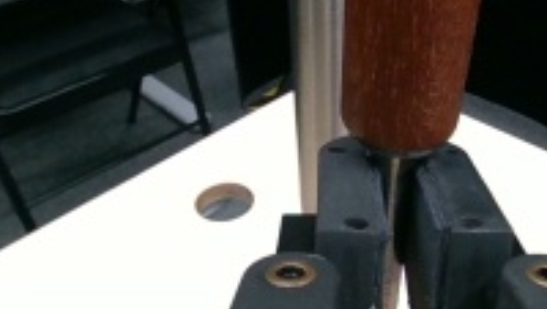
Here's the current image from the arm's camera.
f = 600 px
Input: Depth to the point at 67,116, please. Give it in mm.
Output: about 1736 mm
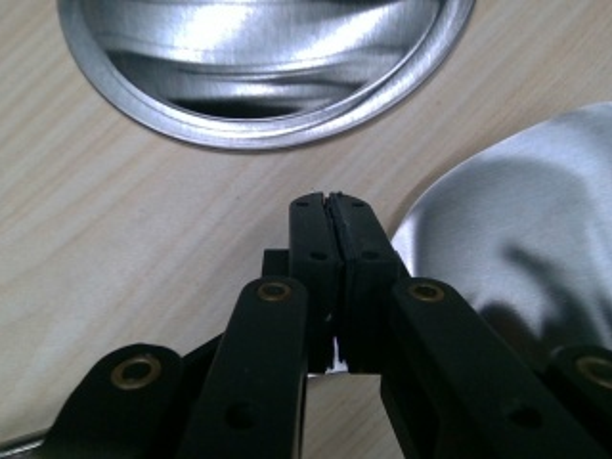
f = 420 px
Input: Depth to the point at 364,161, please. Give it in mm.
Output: about 128 mm
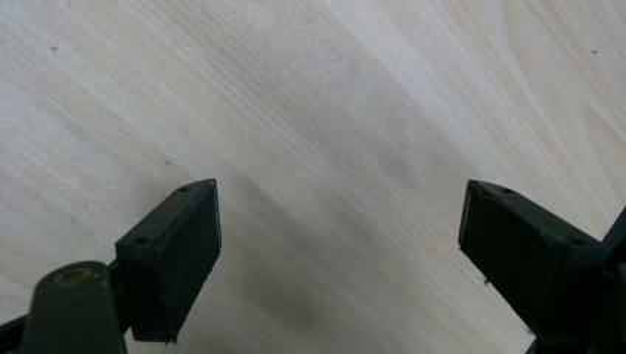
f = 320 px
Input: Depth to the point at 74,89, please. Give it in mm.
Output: about 103 mm
